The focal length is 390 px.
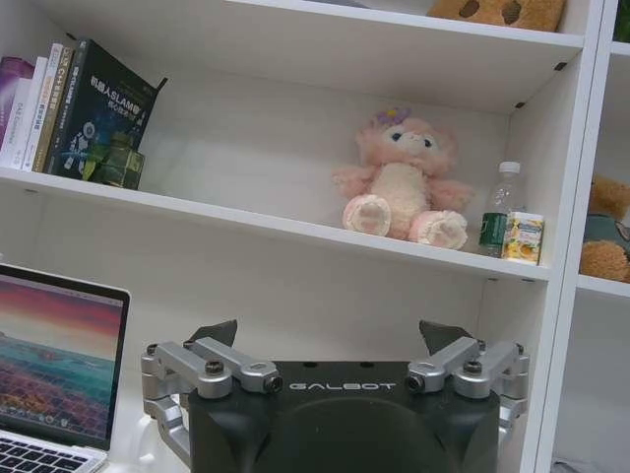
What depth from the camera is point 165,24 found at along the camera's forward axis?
0.701m

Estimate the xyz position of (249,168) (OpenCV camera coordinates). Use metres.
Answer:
(-0.132, -0.153, 0.823)

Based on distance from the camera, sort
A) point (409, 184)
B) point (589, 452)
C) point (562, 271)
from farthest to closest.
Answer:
point (589, 452) > point (409, 184) > point (562, 271)

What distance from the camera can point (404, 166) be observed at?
2.224 ft

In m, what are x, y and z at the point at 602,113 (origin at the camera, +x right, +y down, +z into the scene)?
(0.545, -0.236, 0.716)

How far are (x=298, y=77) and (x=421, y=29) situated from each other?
29.6 cm

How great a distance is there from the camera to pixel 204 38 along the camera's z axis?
72.8 centimetres

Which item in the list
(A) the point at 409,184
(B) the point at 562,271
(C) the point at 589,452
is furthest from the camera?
(C) the point at 589,452

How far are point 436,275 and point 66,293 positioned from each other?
63.1 centimetres

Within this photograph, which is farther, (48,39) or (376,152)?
(48,39)

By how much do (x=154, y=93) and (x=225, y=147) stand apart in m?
0.193

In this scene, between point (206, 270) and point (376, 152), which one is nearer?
point (376, 152)

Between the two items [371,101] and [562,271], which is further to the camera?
[371,101]

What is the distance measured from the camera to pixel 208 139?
835 mm

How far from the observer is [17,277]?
45.7 cm

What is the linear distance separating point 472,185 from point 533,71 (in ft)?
0.758

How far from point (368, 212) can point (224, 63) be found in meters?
0.486

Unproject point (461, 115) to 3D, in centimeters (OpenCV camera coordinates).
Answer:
(31.2, -25.9, 80.0)

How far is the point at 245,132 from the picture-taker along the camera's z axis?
0.830 meters

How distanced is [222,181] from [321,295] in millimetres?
318

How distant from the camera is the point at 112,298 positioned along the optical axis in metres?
0.448

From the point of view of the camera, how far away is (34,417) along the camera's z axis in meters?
0.473

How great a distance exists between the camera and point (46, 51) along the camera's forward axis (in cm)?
77.6
